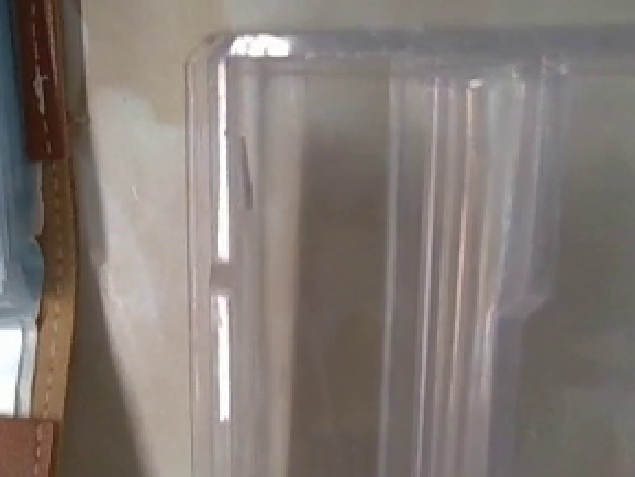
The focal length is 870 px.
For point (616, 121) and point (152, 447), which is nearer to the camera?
point (616, 121)

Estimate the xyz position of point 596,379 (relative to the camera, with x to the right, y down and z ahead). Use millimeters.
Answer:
(42, 21, 132)

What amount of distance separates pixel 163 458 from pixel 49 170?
0.175 ft

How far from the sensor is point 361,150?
13.3 cm

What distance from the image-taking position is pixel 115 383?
0.148 m

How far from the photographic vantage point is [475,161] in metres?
0.130

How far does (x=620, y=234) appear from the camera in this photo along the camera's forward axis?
128mm

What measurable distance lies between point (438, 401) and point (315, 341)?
0.071 ft

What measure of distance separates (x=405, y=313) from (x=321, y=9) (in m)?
0.048

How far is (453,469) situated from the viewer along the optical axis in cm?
13.9

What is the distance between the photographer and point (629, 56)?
124mm

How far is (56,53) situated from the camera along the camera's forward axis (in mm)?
137

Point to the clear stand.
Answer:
(583, 368)

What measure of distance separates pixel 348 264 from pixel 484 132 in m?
0.028

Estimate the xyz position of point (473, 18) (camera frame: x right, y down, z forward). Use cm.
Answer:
(2.2, -3.1, 12.7)

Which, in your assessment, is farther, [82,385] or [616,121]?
[82,385]

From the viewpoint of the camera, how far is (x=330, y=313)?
138mm
